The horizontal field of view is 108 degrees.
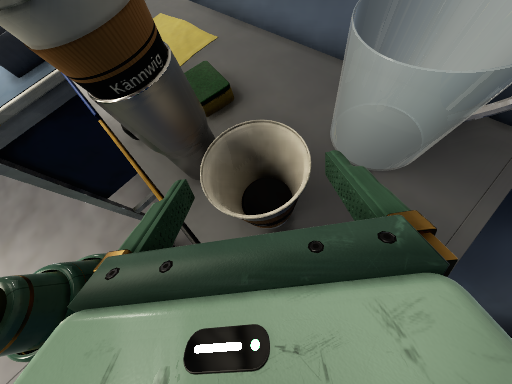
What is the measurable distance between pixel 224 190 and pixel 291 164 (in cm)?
7.2

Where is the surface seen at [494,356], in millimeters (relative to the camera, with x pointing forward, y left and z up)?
(32, -41, -28)

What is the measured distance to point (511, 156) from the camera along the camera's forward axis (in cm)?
22.1

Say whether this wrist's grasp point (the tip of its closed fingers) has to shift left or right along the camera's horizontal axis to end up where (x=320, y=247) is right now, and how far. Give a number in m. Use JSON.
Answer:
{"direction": "right", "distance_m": 0.020}

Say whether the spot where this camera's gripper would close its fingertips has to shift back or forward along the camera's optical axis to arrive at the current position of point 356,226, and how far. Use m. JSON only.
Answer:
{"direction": "back", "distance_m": 0.091}

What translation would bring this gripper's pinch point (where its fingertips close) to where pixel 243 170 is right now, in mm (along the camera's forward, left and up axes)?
(63, 14, 12)

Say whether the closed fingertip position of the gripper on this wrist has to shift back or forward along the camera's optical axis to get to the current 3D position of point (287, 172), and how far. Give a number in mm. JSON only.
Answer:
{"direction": "forward", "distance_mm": 55}

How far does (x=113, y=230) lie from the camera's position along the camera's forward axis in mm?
1340

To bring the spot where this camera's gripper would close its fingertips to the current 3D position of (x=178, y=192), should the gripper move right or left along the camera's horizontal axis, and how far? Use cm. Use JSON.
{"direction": "left", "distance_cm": 5.6}

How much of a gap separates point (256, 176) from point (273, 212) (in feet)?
0.362

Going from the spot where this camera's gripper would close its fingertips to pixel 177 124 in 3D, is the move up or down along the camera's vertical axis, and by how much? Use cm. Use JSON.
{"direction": "up", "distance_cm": 5.3}

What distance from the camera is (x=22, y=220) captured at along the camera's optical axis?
1.534 m

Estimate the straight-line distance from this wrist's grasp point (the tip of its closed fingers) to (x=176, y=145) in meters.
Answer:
0.103

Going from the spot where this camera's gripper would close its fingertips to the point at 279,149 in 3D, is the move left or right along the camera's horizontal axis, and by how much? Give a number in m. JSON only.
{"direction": "right", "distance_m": 0.024}

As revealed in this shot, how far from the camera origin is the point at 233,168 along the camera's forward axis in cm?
20.1

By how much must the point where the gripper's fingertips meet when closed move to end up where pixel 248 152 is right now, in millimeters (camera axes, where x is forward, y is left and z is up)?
(45, 7, 29)

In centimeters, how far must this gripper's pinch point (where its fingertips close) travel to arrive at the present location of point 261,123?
5.1

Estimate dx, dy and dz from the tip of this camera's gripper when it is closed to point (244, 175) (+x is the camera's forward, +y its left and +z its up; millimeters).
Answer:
(70, 13, 7)

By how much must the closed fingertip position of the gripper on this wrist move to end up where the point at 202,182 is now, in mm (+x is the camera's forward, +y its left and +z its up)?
(0, 43, -5)
